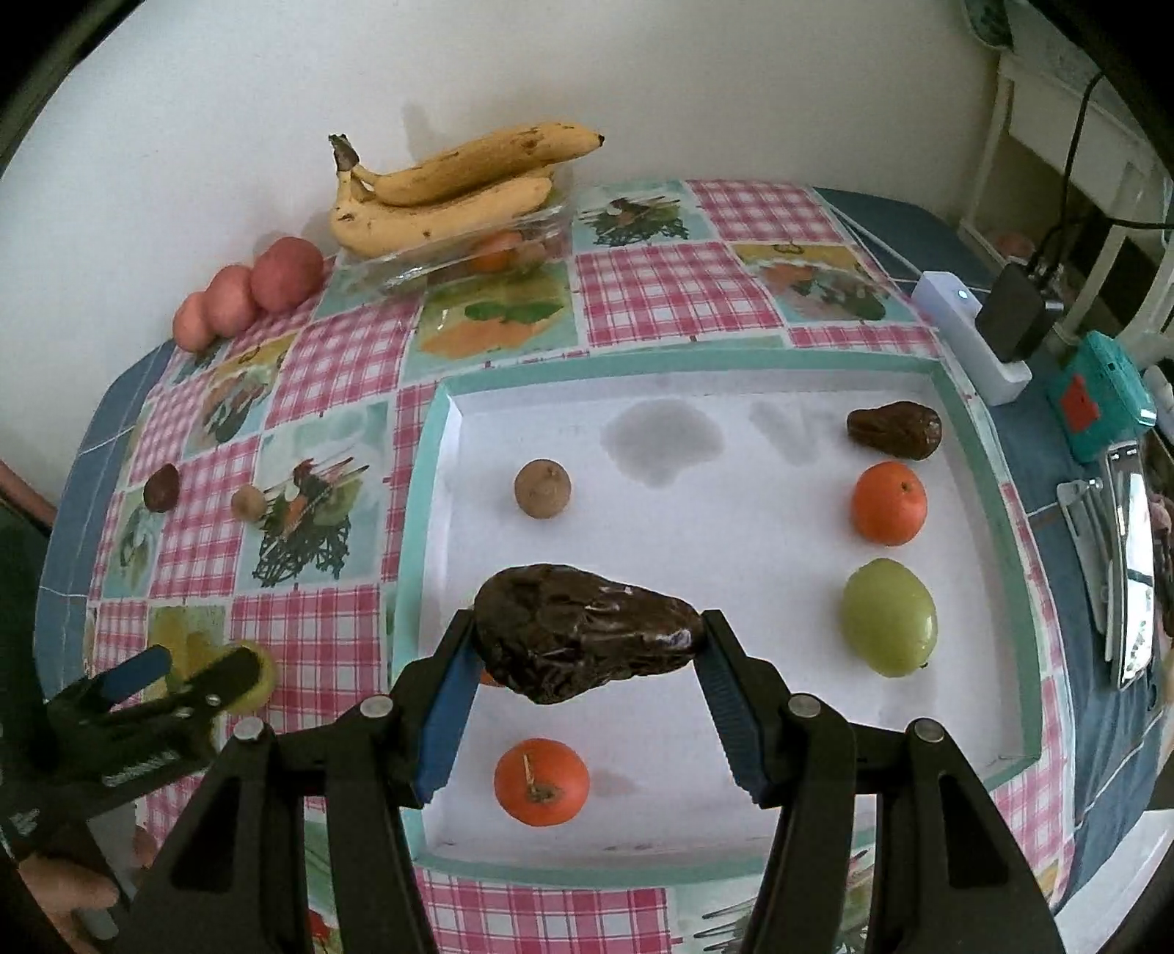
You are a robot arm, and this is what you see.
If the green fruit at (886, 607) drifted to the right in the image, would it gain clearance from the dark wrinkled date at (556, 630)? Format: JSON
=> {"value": "yes"}
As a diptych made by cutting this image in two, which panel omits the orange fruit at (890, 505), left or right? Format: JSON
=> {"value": "left"}
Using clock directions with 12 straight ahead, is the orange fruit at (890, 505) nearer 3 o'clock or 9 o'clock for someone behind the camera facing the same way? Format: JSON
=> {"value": "3 o'clock"}
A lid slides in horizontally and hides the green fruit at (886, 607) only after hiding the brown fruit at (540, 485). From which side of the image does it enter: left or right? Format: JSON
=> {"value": "left"}
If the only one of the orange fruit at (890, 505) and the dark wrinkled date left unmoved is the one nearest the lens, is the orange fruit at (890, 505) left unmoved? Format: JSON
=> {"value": "no"}
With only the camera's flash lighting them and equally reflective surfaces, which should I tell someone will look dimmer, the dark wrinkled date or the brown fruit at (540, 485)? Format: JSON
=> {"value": "the brown fruit"}
